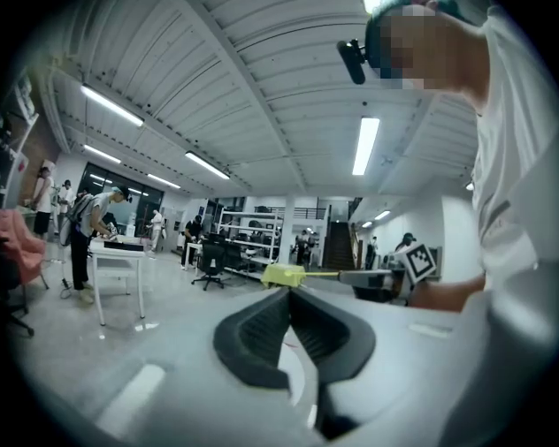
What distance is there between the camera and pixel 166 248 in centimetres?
453.6

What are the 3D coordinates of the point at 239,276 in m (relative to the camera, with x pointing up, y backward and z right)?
(-1.494, -3.499, -1.124)

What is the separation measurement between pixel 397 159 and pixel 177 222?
728.6 cm

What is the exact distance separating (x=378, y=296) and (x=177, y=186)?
595.8 cm

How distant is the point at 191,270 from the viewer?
316.7 centimetres

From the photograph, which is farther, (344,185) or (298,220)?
(298,220)

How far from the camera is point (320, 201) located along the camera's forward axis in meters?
5.09

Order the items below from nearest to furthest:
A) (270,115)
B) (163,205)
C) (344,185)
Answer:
(270,115)
(344,185)
(163,205)

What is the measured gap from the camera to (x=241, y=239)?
381.7 cm

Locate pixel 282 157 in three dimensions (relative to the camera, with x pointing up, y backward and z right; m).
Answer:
(1.296, -2.458, 0.057)

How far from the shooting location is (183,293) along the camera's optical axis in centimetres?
186.6

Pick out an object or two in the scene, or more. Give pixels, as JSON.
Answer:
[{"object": "spoon", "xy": [323, 274]}]

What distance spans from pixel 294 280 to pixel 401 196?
140.36 inches

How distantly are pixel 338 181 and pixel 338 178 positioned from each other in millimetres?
144

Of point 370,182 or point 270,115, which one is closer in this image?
point 270,115

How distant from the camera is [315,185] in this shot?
3.72 meters

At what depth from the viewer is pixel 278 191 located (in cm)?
407.4

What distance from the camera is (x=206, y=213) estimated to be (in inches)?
197.21
